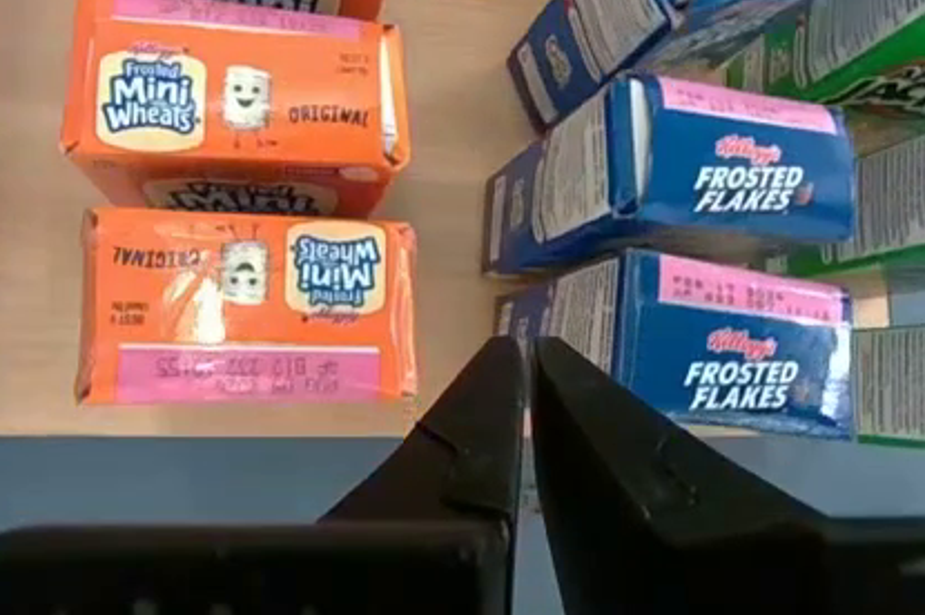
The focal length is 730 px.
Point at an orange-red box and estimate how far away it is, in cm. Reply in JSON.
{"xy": [235, 112], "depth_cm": 15.9}
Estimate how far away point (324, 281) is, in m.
0.162
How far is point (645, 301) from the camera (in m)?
0.182
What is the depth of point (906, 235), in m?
0.241
